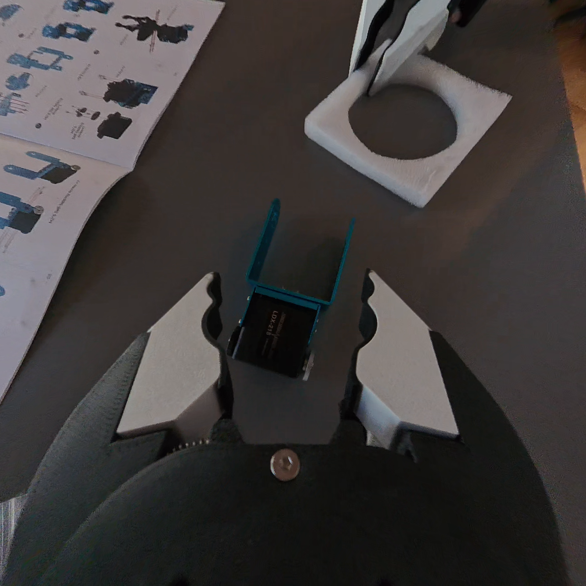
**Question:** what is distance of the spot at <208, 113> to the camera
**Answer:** 21.5 cm.

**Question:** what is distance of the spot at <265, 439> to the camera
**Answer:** 15.1 cm.

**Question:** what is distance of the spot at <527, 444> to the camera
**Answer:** 14.7 cm.

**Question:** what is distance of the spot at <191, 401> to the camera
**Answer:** 6.6 cm.

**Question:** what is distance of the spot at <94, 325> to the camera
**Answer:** 17.0 cm.

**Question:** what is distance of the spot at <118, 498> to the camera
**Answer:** 4.6 cm.

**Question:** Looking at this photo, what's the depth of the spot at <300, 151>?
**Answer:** 20.4 cm.

